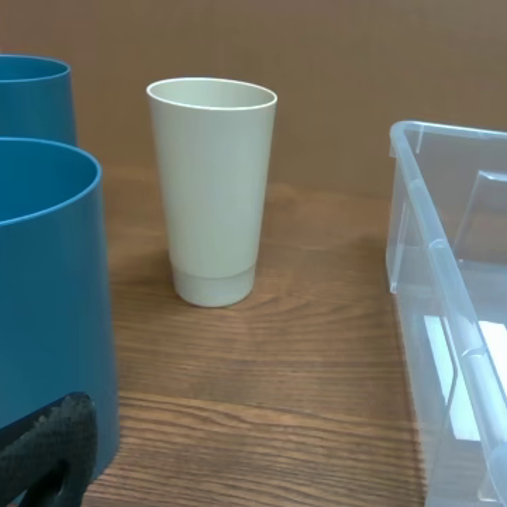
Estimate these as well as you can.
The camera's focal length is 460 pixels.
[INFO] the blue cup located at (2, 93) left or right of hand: left
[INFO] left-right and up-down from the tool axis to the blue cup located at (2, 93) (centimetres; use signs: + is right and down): (-20.6, -3.7)
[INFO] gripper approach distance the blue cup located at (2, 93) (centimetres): 23.5
